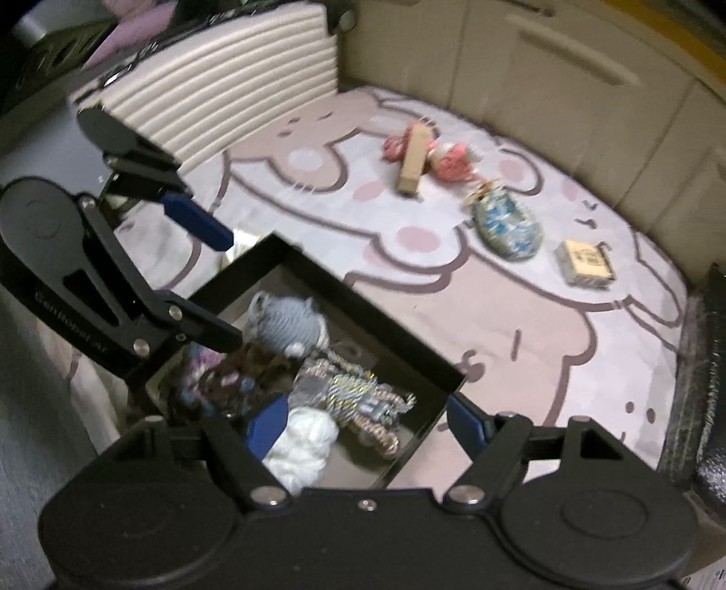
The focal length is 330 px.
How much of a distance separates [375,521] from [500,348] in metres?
0.293

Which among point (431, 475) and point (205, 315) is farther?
point (431, 475)

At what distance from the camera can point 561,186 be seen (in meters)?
0.450

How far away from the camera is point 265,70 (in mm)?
431

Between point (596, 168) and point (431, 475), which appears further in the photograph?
point (596, 168)

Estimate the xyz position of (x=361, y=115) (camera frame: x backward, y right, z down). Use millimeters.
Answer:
(-518, -14, -352)

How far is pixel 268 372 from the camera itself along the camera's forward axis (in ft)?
0.802

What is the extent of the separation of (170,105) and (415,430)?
0.504 m

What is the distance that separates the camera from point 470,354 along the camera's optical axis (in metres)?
0.309

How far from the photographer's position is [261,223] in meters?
0.375

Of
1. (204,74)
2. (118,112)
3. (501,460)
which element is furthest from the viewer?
(204,74)

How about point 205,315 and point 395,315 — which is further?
point 395,315

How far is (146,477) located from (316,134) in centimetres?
54.0

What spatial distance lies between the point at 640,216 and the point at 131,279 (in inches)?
25.05

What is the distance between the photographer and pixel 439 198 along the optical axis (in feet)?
1.354

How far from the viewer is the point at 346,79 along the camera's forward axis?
2.010ft

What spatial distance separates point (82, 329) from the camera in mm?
83

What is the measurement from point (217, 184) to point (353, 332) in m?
0.305

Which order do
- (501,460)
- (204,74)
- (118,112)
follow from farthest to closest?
1. (204,74)
2. (118,112)
3. (501,460)

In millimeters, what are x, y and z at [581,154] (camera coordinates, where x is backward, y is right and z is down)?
(-424, 341, -261)

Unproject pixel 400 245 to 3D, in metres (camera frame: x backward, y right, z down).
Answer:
(-0.368, 0.035, -0.078)

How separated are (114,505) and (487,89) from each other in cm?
63.9

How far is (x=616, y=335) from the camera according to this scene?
334 millimetres
